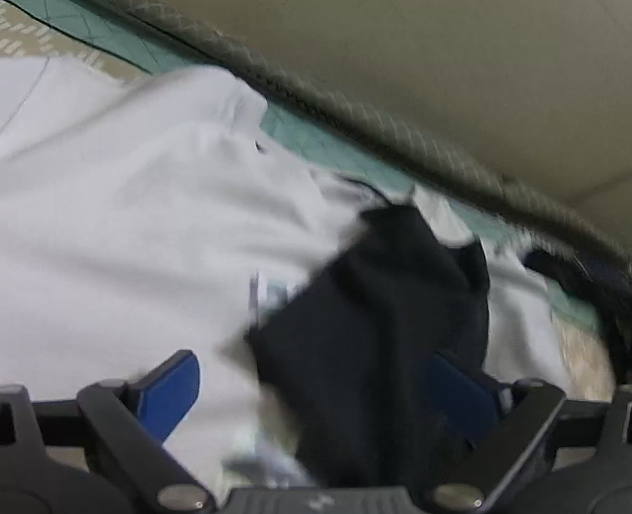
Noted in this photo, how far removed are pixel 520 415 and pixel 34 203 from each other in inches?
7.78

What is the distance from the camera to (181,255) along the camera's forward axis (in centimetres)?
21.2

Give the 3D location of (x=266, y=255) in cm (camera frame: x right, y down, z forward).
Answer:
(-2.5, -0.1, 24.3)

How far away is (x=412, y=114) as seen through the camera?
42.6 cm

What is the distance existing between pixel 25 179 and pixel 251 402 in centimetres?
14.1

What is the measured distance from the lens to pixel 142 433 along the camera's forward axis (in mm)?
77

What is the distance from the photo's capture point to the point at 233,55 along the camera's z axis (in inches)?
13.39

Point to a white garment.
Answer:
(46,220)

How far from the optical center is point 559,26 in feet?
1.161

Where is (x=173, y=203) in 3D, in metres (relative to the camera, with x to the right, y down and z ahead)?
(-0.072, -0.027, 0.228)

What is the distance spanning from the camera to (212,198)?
9.65 inches

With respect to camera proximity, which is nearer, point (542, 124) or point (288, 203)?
point (288, 203)

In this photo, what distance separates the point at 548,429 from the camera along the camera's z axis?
78 millimetres

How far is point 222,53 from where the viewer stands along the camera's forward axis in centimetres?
34.0

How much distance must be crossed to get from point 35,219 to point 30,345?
0.193ft

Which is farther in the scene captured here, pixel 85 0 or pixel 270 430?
pixel 85 0

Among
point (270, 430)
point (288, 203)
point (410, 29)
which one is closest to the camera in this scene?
point (270, 430)

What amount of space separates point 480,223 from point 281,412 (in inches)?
12.06
